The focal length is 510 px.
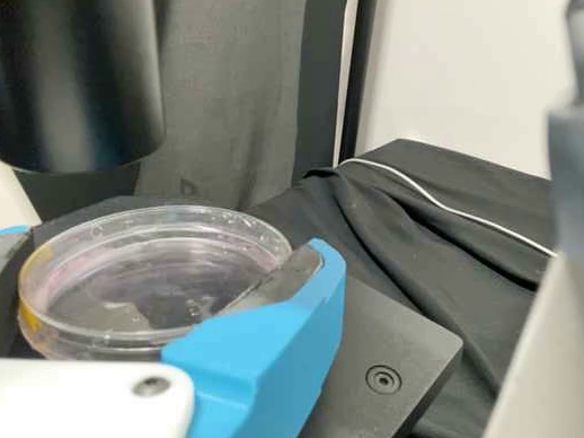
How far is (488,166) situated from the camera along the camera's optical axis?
0.688 meters

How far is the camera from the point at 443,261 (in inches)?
20.54

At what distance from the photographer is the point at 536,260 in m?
0.515

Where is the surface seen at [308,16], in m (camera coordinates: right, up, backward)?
(0.023, 0.289, -0.721)

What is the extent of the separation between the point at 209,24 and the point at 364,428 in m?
0.582

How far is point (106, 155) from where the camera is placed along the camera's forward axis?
0.387 feet

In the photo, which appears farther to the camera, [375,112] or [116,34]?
[375,112]

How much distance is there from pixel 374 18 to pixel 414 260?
408 millimetres

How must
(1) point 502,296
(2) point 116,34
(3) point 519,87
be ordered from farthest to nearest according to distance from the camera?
(3) point 519,87
(1) point 502,296
(2) point 116,34

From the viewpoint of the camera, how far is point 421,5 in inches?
27.34

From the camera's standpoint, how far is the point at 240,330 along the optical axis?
0.082 metres

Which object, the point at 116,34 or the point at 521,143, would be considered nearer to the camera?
the point at 116,34

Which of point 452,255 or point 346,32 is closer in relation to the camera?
point 452,255

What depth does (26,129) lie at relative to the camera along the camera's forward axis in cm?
11.2

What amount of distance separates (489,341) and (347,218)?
207 mm

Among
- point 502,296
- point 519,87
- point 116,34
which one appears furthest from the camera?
point 519,87

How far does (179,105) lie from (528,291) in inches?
18.31

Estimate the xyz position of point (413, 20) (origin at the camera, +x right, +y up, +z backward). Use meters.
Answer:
(0.172, 0.280, -0.709)

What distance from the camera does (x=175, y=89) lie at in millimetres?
647

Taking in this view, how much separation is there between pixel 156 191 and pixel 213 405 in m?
0.657

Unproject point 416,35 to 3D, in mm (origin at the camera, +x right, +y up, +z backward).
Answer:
(178, 261, -714)

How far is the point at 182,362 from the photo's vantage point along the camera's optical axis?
73mm

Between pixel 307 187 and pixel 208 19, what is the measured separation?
242mm
